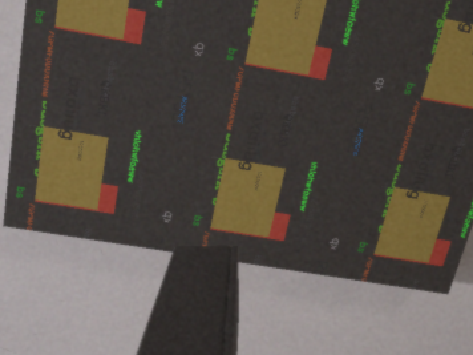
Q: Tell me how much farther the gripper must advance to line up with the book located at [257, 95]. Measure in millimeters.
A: approximately 209 mm
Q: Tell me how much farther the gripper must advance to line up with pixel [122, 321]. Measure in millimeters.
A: approximately 231 mm
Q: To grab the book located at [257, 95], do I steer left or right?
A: left
